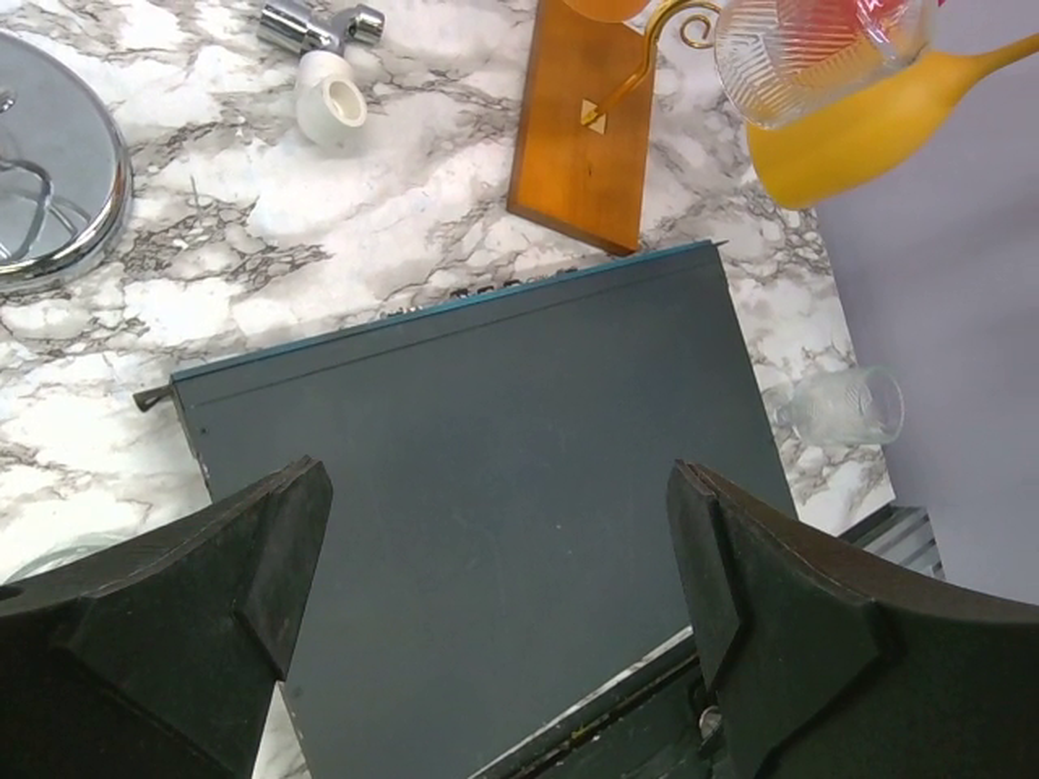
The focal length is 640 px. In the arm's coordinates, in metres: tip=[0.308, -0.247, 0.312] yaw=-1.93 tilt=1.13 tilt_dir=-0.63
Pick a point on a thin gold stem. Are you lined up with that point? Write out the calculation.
Thin gold stem: at (655, 28)
Spot straight below the gripper: (277, 501)
Error right in the picture ≈ 0.203 m
Error up in the picture ≈ 0.326 m
Picture right, in the arm's axes = (cos(yaw), sin(yaw)) = (cos(-1.93), sin(-1.93)) = (-0.352, -0.936)
Picture up, in the arm's axes = (-sin(yaw), cos(yaw)) = (0.936, -0.352)
Move = error right · picture right + error up · picture up = 0.203 · (-0.352, -0.936) + 0.326 · (0.936, -0.352) = (0.234, -0.305) m
New position = tip + move = (0.308, -0.247) + (0.234, -0.305) = (0.542, -0.552) m
Length of the move = √(0.234² + (-0.305)²) = 0.384 m
Lined up (within 0.02 m)? 0.384 ≥ 0.02, so no
